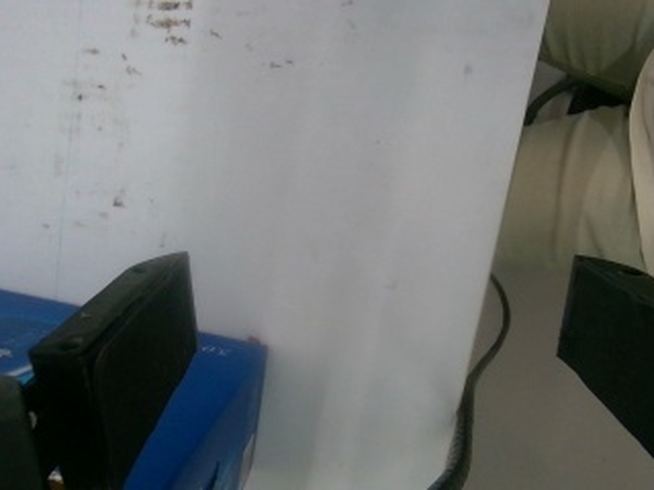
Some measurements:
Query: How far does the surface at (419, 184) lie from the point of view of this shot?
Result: The depth is 29.1 centimeters.
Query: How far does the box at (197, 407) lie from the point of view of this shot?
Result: The depth is 22.8 centimeters.
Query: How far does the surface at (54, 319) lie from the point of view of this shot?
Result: The depth is 28.8 centimeters.
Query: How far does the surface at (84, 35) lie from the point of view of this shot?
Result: The depth is 30.2 centimeters.
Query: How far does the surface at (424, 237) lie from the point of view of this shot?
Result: The depth is 29.5 centimeters.
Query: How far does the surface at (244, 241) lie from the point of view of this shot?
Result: The depth is 30.8 centimeters.
